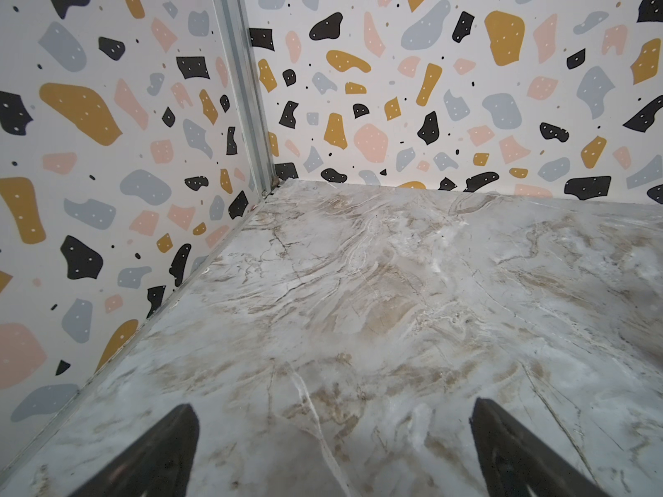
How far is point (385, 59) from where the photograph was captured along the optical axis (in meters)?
0.403

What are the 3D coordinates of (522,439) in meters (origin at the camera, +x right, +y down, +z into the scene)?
(0.050, 0.047, 0.070)

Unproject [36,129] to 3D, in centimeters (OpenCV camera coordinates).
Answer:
(-24.3, -9.2, 23.8)

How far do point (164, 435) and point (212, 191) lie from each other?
40.0 cm

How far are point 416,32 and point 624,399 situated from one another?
42.4 cm

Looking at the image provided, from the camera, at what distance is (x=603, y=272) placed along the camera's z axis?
279 mm

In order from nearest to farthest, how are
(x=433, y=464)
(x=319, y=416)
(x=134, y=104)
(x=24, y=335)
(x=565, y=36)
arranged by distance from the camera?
(x=433, y=464), (x=319, y=416), (x=24, y=335), (x=134, y=104), (x=565, y=36)

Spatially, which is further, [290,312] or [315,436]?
[290,312]

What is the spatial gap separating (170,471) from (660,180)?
618 millimetres

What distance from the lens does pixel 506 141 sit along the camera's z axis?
0.417 metres

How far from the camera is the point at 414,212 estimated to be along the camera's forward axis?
0.397 m

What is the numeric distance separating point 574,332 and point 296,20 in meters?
0.481

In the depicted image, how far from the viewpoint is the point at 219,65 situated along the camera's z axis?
424mm

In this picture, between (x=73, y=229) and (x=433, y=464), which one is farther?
(x=73, y=229)

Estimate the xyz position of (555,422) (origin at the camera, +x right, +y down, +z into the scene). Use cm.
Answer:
(15.0, 10.9, 17.9)

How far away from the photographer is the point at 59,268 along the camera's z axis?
258mm

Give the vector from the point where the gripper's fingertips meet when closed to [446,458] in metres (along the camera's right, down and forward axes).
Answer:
(0.070, 0.070, 0.076)

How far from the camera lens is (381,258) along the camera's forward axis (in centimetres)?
32.2

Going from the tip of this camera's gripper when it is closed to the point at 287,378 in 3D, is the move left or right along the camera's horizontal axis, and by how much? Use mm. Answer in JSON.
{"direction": "left", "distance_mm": 36}

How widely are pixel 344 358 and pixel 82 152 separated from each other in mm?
302

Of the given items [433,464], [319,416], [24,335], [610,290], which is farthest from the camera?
[610,290]

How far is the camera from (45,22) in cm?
24.1

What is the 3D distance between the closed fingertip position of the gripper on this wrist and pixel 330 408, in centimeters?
11.8

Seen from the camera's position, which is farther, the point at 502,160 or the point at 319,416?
the point at 502,160

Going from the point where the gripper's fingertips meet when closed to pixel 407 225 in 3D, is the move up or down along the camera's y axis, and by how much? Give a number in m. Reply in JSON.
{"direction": "up", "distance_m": 0.081}

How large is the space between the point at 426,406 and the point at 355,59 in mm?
424

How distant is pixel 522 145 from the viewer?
41.4cm
